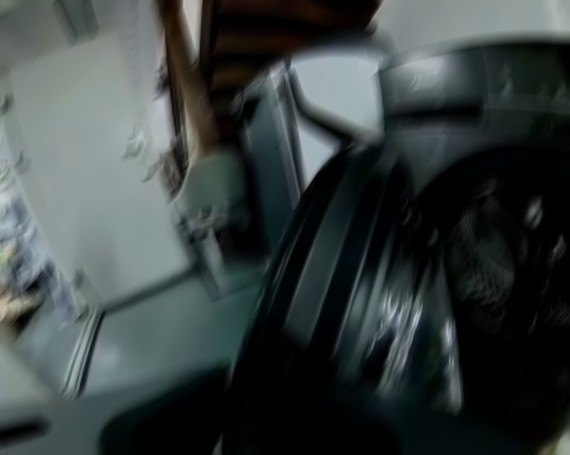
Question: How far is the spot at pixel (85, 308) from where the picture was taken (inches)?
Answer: Roughly 43.4 in

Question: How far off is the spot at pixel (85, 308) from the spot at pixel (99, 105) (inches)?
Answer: Roughly 59.0 in

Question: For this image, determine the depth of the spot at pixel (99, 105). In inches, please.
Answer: Roughly 40.6 in

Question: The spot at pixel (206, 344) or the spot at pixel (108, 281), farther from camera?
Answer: The spot at pixel (108, 281)

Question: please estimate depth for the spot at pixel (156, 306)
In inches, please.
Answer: Roughly 46.6 in

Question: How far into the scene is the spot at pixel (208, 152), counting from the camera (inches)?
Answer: Roughly 58.2 in

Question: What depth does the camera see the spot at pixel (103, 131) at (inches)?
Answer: Roughly 42.6 in

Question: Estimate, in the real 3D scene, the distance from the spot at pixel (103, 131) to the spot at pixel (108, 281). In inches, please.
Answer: Roughly 42.8 in

